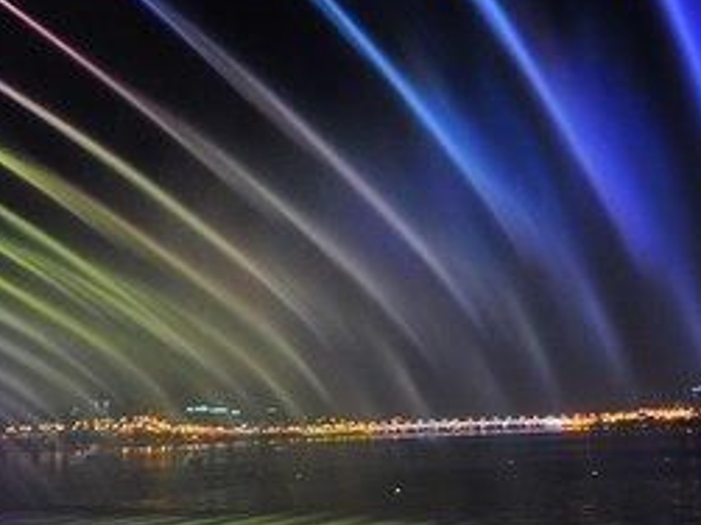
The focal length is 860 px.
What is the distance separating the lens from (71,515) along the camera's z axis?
200 ft

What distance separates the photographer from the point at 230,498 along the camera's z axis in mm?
74295

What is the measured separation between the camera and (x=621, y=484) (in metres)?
79.5

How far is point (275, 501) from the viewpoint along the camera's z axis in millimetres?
71165

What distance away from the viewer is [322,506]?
2545 inches

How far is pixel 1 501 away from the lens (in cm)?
7610

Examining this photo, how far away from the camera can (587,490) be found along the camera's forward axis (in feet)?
245
